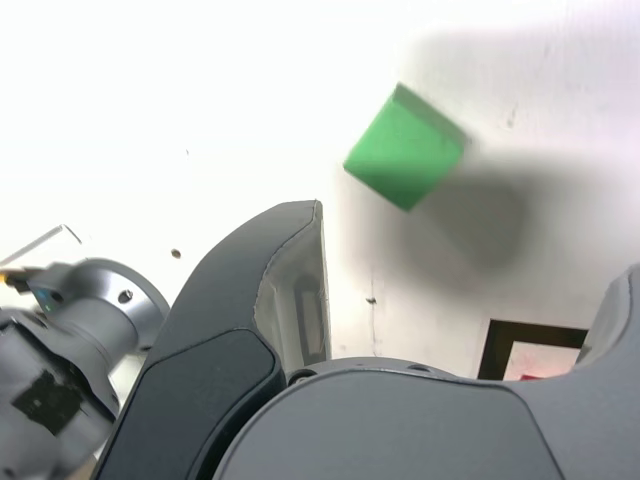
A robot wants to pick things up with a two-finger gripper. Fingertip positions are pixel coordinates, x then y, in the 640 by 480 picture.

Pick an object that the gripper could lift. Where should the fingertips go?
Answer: [[353, 104], [453, 173]]

